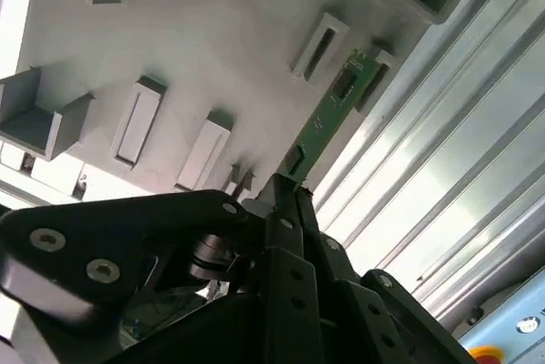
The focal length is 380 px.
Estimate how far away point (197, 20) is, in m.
0.214
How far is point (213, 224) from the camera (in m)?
0.104
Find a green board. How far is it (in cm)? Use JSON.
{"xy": [360, 70], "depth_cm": 15.1}
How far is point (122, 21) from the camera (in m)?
0.215
